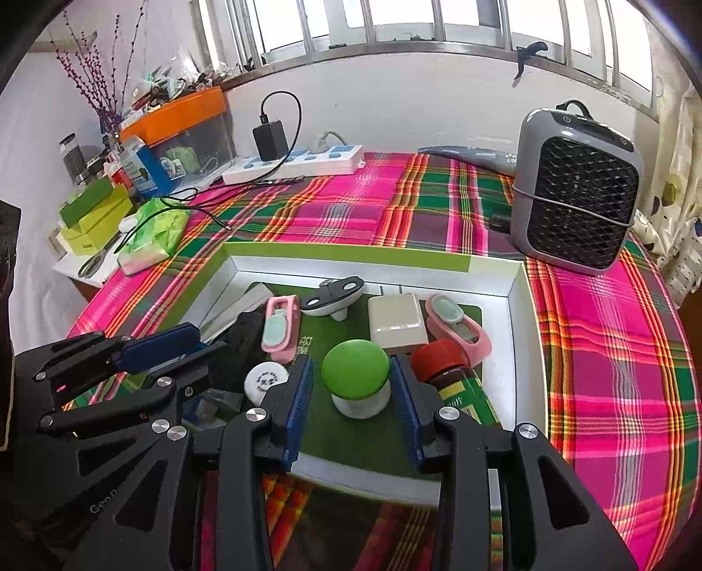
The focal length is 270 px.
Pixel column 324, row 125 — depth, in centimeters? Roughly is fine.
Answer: 53
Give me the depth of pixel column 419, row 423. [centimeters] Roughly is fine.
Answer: 7
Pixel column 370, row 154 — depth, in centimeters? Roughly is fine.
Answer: 42
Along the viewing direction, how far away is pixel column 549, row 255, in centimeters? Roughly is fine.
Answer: 18
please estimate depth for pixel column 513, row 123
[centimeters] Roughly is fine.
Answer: 39
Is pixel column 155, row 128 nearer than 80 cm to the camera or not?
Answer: yes
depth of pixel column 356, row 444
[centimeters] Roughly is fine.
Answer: 13
